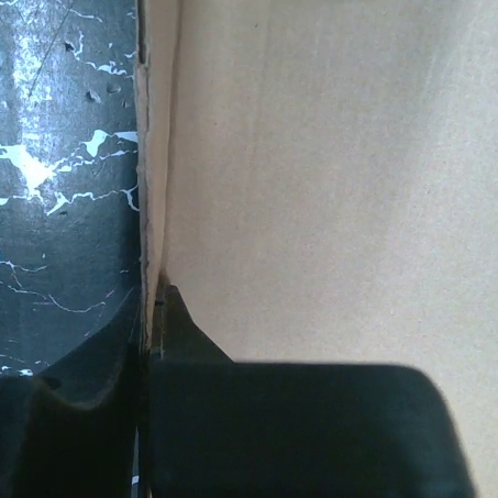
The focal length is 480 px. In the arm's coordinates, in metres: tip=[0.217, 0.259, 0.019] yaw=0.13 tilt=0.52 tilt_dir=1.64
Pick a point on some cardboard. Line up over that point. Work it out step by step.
Cardboard: pixel (391, 148)
Spot straight below the gripper: (152, 289)
Offset right in the image ≈ 0.069 m
Offset up in the image ≈ 0.045 m
Image right, in the arm's axes = (cos(yaw), sin(yaw)) = (cos(0.13), sin(0.13)) = (0.992, 0.130)
Image up, in the arm's axes = (-sin(yaw), cos(yaw)) = (-0.130, 0.992)
Move = offset right · image right + offset up · image up = 0.069 · (0.992, 0.130) + 0.045 · (-0.130, 0.992) = (0.063, 0.054) m
New position = tip + move = (0.217, 0.259) + (0.063, 0.054) = (0.280, 0.313) m
Distance to move = √(0.063² + 0.054²) = 0.083 m
Lined up already (within 0.02 m)? 0.083 ≥ 0.02, so no
